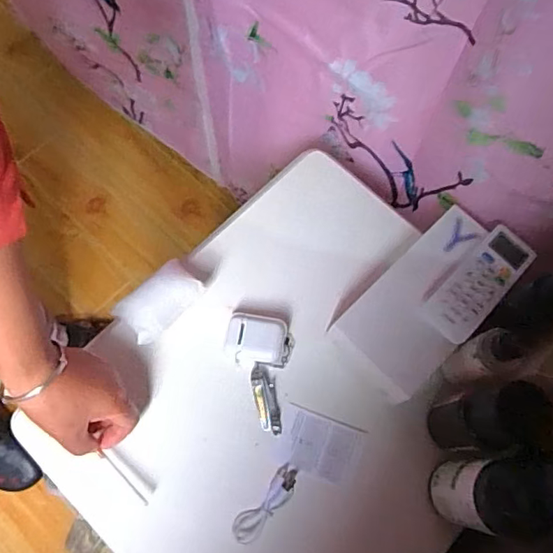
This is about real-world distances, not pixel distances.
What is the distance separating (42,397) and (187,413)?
0.15m

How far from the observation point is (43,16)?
93.7 cm

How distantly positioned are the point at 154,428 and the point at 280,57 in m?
0.44

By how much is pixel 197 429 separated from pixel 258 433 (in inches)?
2.36

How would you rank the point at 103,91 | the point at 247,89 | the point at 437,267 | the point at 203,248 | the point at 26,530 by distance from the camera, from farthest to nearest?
1. the point at 103,91
2. the point at 26,530
3. the point at 247,89
4. the point at 203,248
5. the point at 437,267

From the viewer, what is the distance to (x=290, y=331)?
0.53m

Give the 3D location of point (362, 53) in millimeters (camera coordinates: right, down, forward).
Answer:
(85, -220, 511)

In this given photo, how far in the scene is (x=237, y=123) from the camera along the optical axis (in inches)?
32.24

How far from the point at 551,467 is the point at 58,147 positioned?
1135 mm

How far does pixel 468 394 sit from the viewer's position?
444mm

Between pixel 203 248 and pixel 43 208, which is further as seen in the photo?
pixel 43 208

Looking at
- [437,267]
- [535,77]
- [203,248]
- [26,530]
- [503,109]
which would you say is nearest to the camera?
[535,77]

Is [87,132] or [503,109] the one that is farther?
[87,132]

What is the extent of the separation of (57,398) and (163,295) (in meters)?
0.13

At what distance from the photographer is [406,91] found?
51.3cm

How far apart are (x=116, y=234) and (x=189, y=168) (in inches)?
8.24

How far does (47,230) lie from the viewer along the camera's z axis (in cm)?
108.9

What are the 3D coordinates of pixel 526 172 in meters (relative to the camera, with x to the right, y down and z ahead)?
(0.221, -0.092, 0.457)

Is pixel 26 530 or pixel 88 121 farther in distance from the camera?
pixel 88 121

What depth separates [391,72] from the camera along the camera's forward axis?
0.51 meters

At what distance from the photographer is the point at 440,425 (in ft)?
1.56

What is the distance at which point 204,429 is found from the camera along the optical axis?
0.50m

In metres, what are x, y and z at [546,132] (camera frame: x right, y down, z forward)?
(0.219, -0.117, 0.421)
